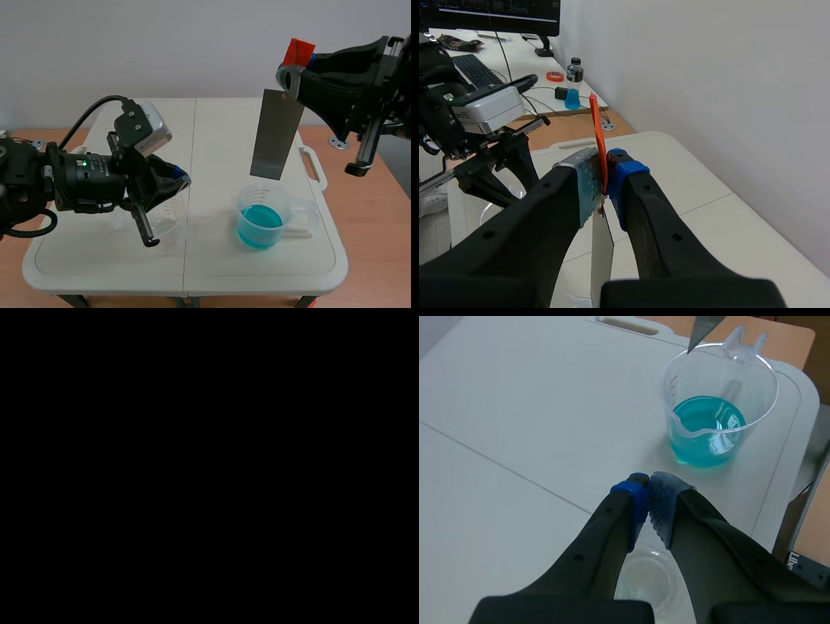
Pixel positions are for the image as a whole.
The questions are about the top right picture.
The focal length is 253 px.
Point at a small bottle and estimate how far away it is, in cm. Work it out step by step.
Pixel: (572, 90)
Opposite edges: (572, 109), (576, 58)
Size in pixels = sqrt((576 - 572)^2 + (109 - 58)^2) = 51 px
Real size ≈ 22.5 cm
Distance = focal length * real size / size in pixels = 253 * 22.5 / 51 = 111.6 cm
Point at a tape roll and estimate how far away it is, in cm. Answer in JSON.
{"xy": [552, 76], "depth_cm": 131.6}
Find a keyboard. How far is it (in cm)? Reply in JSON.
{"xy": [474, 68], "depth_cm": 120.9}
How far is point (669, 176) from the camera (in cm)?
58.1
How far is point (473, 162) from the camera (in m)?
0.251
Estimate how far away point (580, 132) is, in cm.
101.9
